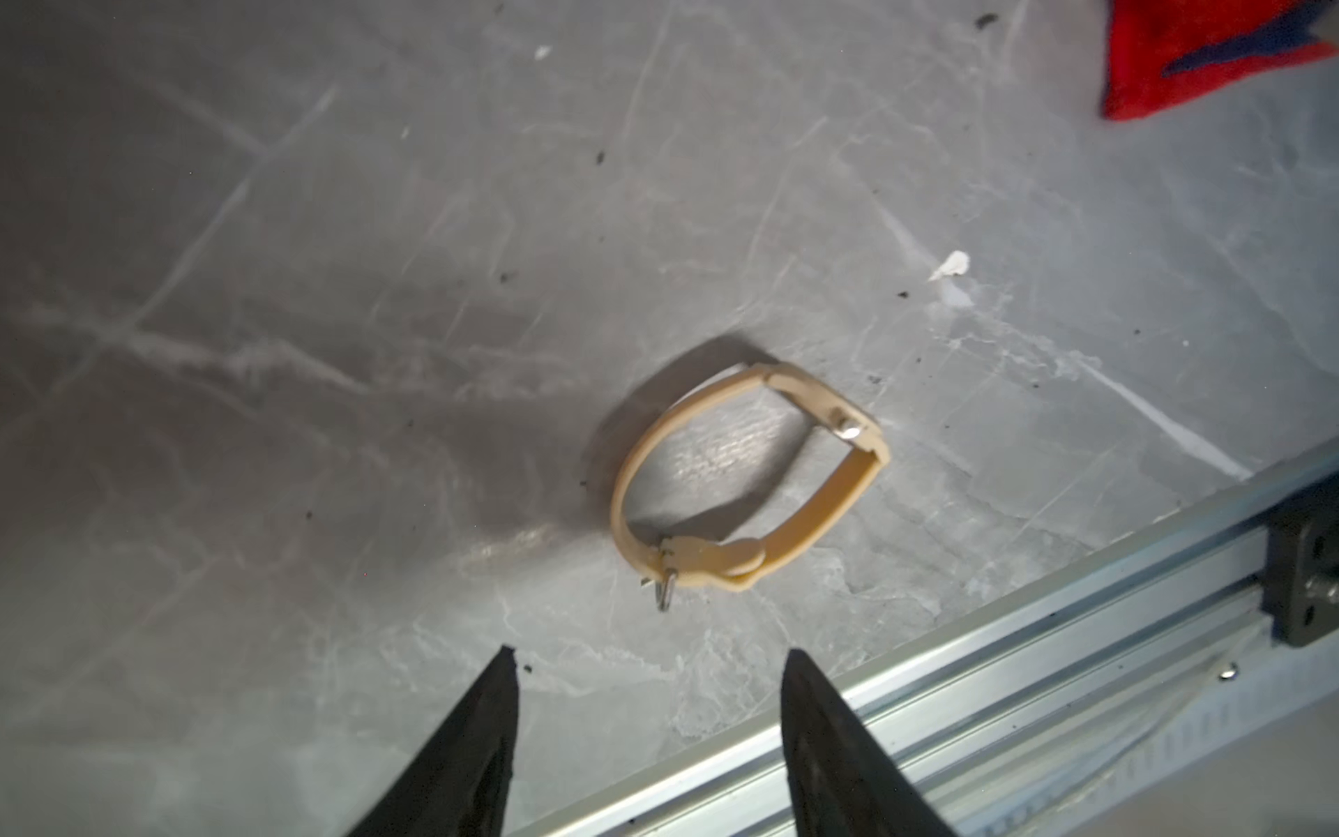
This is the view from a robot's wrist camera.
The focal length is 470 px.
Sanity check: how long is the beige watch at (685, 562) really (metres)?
About 0.076 metres

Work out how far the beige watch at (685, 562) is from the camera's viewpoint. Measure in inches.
About 5.2 inches

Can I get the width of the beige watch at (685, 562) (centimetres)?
About 5.2 centimetres

